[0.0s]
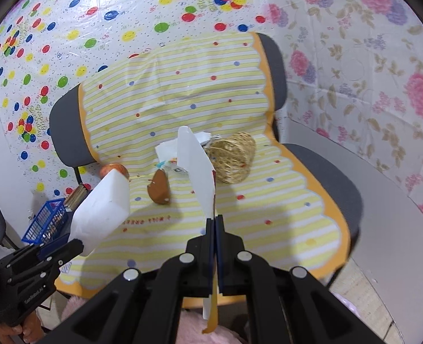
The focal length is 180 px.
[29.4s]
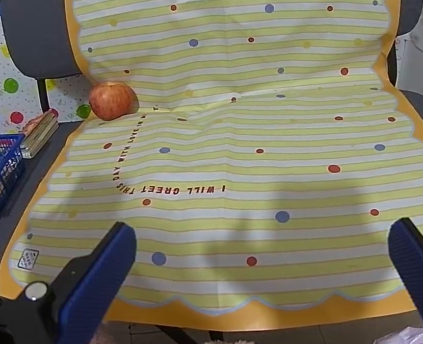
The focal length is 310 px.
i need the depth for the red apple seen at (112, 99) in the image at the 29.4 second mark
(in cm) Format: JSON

{"answer_cm": 52.8}

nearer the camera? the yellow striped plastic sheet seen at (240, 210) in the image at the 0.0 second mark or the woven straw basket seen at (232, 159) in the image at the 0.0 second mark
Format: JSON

{"answer": "yellow striped plastic sheet"}

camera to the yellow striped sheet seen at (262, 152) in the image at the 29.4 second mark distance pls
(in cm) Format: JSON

{"answer_cm": 40.4}

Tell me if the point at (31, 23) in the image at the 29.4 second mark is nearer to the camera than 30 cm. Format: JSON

{"answer": false}

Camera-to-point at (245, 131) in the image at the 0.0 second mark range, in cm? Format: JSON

{"answer_cm": 50.8}

